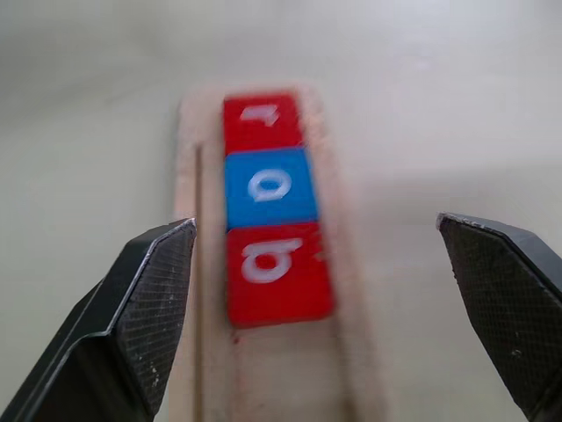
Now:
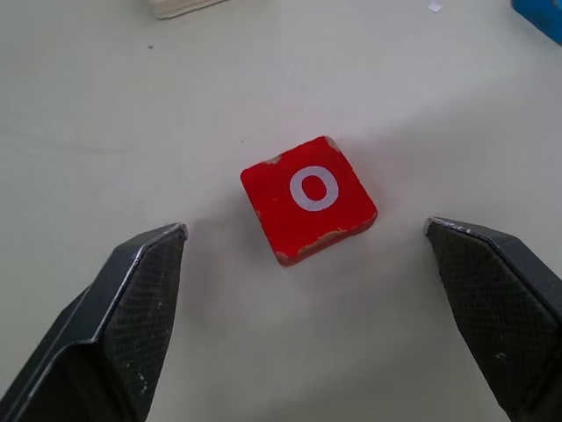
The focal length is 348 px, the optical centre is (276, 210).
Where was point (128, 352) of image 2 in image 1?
on the gripper
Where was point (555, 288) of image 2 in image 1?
on the gripper
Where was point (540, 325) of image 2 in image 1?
on the gripper
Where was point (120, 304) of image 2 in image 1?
on the gripper
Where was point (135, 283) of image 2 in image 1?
on the gripper
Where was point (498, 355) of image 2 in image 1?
on the gripper
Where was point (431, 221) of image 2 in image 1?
on the gripper
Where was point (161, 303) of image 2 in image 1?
on the gripper
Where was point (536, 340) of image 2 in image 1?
on the gripper
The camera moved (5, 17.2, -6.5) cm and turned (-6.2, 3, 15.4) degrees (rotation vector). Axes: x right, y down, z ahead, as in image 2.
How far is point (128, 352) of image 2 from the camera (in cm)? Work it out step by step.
Match in image 1: it moves with the camera, so can't triangulate
Depth by eye ≈ 6.3 cm
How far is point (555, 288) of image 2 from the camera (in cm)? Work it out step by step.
Match in image 1: it moves with the camera, so can't triangulate
Depth by eye ≈ 6.1 cm
